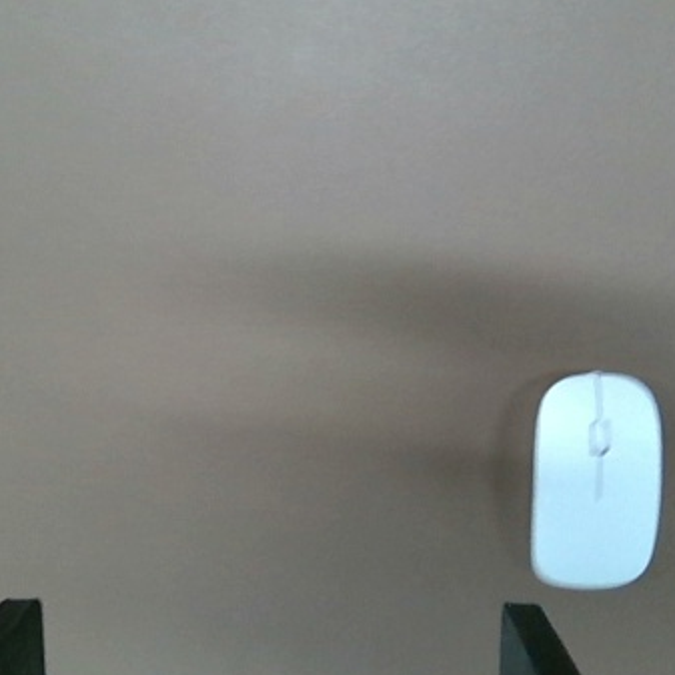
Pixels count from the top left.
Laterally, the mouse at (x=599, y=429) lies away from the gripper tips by 6 inches to the right.
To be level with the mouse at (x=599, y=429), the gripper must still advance 8 inches.
